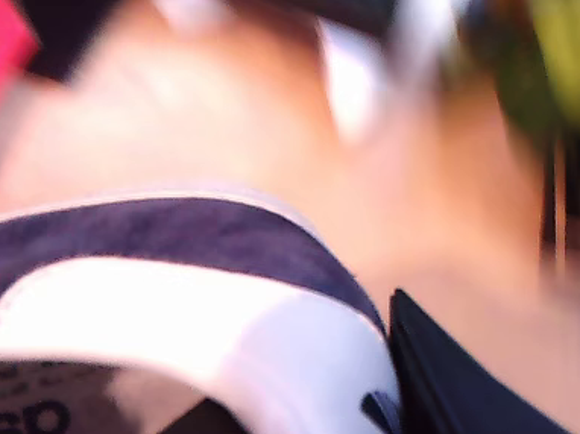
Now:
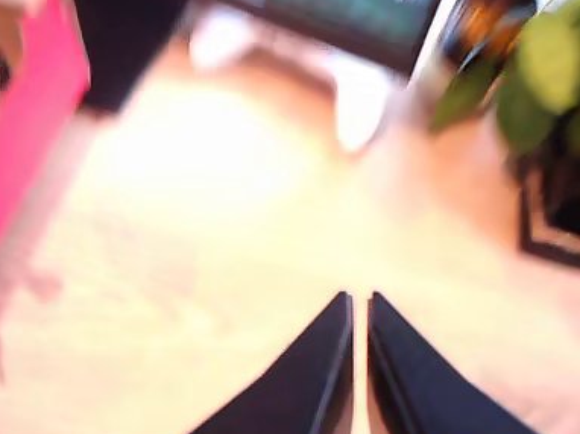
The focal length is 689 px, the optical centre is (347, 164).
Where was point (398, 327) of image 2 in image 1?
on the gripper
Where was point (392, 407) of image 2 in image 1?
on the gripper
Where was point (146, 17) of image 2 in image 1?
out of view
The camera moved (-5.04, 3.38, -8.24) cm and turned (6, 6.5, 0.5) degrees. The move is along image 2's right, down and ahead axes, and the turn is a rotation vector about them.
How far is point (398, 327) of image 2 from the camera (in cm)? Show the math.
Match in image 1: it moves with the camera, so can't triangulate
Depth by eye ≈ 11.3 cm
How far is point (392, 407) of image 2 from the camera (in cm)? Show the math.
Match in image 1: it moves with the camera, so can't triangulate
Depth by eye ≈ 9.5 cm
